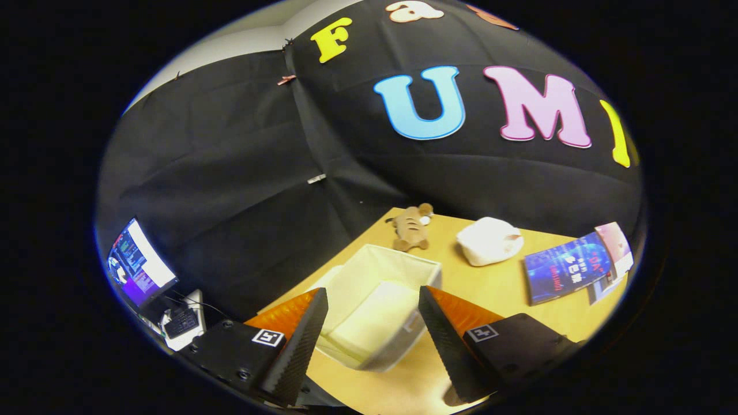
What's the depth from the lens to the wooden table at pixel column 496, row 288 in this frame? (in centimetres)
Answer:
The camera is 37.1 cm from the wooden table at pixel column 496, row 288.
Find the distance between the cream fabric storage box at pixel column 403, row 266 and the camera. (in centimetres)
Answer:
40.6 cm or so.
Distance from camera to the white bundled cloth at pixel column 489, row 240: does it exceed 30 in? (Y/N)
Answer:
N
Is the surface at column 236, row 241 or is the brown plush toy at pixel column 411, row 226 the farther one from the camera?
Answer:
The surface at column 236, row 241 is further.
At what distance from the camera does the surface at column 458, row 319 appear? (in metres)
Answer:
That's 0.087 m.
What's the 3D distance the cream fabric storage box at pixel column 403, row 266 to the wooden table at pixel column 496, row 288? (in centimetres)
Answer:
I get 25.6 cm.
